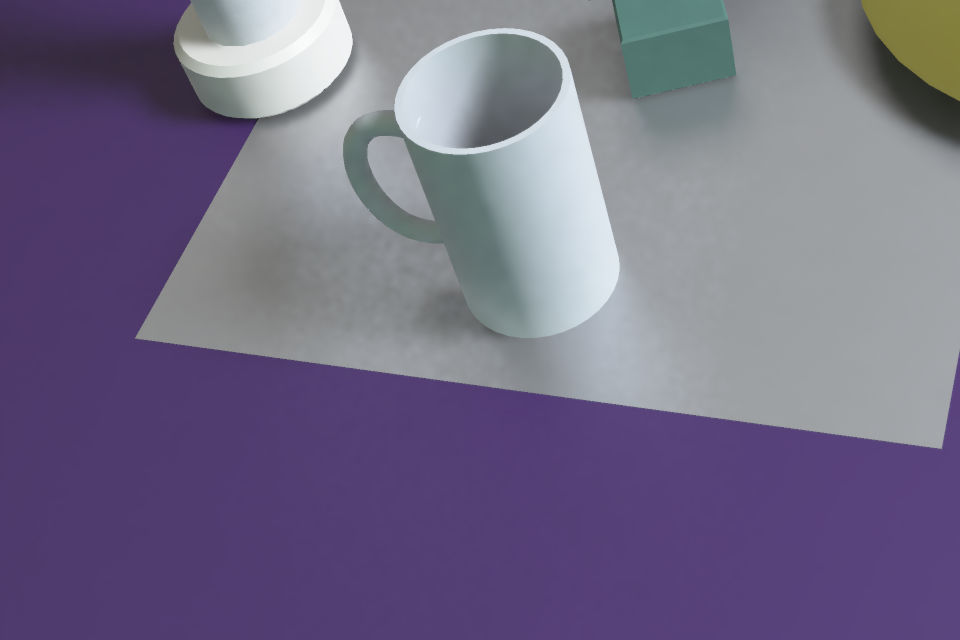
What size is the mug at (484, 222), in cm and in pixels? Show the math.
Real size ≈ 12.2 cm
Endpoints: (439, 46), (513, 336)
Apparent size = √((513 − 439)² + (336 − 46)²) = 299 px
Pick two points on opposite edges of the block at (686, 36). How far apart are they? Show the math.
Real size ≈ 4.8 cm
Endpoints: (622, 49), (729, 28)
Apparent size = √((729 − 622)² + (49 − 28)²) = 109 px
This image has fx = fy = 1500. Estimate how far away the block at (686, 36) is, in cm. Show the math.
Distance from the camera = focal length × real size ÷ apparent size = 1500 × 4.8 ÷ 109 = 66.1 cm
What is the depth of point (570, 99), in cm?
54.8
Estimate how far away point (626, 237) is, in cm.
63.9
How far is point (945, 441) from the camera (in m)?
0.54
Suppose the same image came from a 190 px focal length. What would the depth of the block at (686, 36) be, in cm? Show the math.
Distance from the camera = focal length × real size ÷ apparent size = 190 × 4.8 ÷ 109 = 8.4 cm
